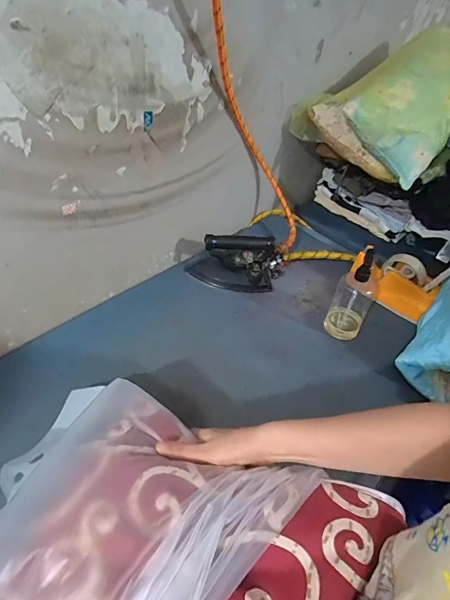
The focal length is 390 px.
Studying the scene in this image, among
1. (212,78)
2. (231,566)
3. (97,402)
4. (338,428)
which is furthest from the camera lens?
(212,78)

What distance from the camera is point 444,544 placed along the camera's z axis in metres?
0.233

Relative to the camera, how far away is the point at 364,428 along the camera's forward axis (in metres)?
0.422

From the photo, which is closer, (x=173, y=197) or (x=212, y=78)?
(x=212, y=78)

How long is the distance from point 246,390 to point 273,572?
14.17 inches

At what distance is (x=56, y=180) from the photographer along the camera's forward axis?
1.950 ft

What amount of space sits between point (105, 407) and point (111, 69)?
0.478m

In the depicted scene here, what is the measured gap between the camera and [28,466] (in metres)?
0.500

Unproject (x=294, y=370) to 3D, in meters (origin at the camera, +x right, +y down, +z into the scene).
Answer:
(0.136, 0.137, 0.754)

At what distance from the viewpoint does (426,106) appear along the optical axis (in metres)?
0.853

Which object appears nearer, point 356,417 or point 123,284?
point 356,417

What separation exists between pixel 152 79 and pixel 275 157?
1.656 ft

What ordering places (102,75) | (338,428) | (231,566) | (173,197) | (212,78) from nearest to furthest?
1. (231,566)
2. (338,428)
3. (102,75)
4. (212,78)
5. (173,197)

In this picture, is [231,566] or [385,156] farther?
[385,156]

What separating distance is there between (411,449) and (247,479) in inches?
6.90

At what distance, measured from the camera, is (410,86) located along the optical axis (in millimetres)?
822

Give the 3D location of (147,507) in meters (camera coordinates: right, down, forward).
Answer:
(-0.081, 0.216, 0.403)

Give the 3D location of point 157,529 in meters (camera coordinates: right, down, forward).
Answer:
(-0.068, 0.231, 0.390)

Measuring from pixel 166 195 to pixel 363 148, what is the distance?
0.480 metres

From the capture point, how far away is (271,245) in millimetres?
880

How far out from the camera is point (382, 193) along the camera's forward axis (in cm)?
107.4

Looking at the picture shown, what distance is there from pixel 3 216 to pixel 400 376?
0.729 meters

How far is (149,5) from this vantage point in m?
0.551
